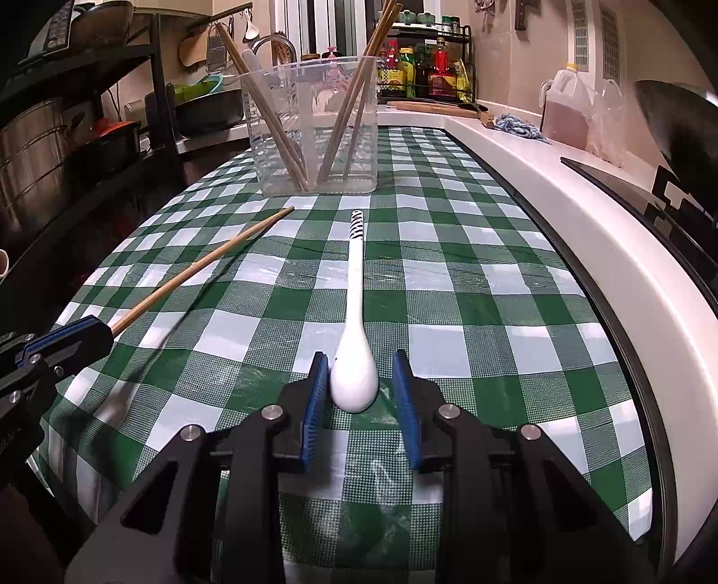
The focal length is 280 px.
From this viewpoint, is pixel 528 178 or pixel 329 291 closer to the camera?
pixel 329 291

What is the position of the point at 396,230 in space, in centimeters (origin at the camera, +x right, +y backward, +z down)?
(3.1, -22.3, -5.3)

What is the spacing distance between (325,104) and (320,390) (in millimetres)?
264

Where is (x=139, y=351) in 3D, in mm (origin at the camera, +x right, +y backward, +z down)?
(-143, -134, 37)

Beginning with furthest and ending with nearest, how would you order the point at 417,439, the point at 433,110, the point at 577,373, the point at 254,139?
the point at 433,110, the point at 254,139, the point at 577,373, the point at 417,439

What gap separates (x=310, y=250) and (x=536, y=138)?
21.64 inches

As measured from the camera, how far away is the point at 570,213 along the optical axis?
0.167 meters

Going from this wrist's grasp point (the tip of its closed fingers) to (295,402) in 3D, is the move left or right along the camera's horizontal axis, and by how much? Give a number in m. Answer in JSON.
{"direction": "left", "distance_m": 0.022}

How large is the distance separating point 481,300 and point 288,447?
13.9cm

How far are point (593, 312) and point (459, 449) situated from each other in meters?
0.167

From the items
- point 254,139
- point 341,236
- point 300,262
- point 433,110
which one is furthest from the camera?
point 433,110

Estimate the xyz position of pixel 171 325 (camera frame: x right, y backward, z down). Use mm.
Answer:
(-124, -152, 20)

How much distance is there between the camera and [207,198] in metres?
0.317

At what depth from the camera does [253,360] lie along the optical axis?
0.132 m

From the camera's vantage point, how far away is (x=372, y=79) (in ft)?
0.692

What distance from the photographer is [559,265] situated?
18.4 centimetres

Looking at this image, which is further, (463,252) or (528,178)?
(528,178)

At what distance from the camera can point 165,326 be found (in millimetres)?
151

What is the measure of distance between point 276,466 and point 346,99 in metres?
0.291

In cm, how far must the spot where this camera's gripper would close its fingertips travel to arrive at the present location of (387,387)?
1.6

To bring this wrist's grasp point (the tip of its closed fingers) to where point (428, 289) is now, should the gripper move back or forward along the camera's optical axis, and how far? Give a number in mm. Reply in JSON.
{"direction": "forward", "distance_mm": 39}

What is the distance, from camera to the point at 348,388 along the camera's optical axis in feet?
0.367

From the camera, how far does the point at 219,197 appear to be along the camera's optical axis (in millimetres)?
315

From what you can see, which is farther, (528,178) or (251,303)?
(528,178)

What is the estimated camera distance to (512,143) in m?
0.327

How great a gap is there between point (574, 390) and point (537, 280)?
0.090 m

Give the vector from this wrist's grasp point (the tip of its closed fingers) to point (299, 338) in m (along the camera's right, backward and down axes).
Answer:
(-0.033, -0.014, -0.013)
